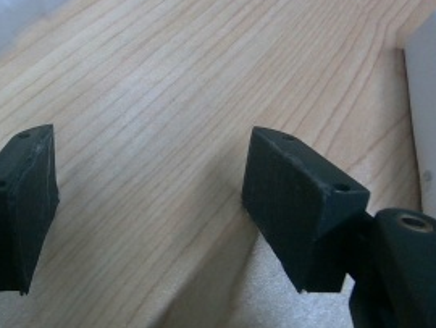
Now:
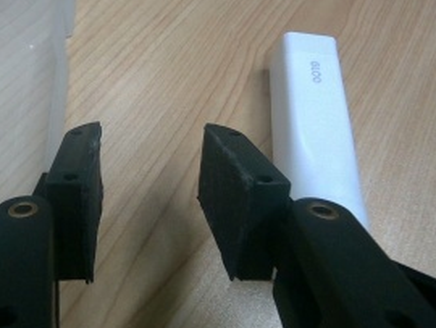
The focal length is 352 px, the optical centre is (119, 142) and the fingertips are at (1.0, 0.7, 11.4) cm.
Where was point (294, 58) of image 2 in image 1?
out of view
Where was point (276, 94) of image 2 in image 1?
[417, 74]
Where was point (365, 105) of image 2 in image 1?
out of view
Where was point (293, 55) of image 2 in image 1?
out of view
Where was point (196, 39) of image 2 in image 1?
[320, 8]
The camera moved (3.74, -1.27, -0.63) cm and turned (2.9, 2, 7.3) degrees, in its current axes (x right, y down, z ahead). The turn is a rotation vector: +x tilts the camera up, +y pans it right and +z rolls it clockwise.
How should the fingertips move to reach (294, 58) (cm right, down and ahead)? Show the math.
In image 1: out of view, so can't triangulate
Depth ~ 12.5 cm
Right of the camera = (x - centre x) * depth / focal length = (294 - 119) * 12.5 / 352 = 6.2 cm
Down from the camera = (y - centre y) * depth / focal length = (58 - 142) * 12.5 / 352 = -3.0 cm
Offset = (right, down, depth) - fingertips = (6.2, -3.0, 12.5) - (1.0, 0.7, 11.4) = (5.2, -3.7, 1.1) cm
Between the fingers? no
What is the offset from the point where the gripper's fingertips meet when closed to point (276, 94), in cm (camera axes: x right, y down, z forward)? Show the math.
In image 1: (417, 74)
Lens distortion: small
Without the rotation = (417, 74) rotated by (-2.9, -2, -7.3) degrees = (384, 59)
Shift in x = 384 - 276 = 108 px
Pixels from centre = 384 - 119 = 265 px
Depth = (focal length * move right - pixels from centre * move ahead) / shift = (352 * 3.74 - 265 * (-0.63)) / 108 = (1316.48 - (-166.95)) / 108 = 1483.43 / 108 = 13.7 cm
Right of the camera = (x - centre x) * depth / focal length = (276 - 119) * 13.7 / 352 = 6.1 cm
Down from the camera = (y - centre y) * depth / focal length = (94 - 142) * 13.7 / 352 = -1.9 cm
Offset = (right, down, depth) - fingertips = (6.1, -1.9, 13.7) - (1.0, 0.7, 11.4) = (5.1, -2.6, 2.3) cm
Between the fingers? no
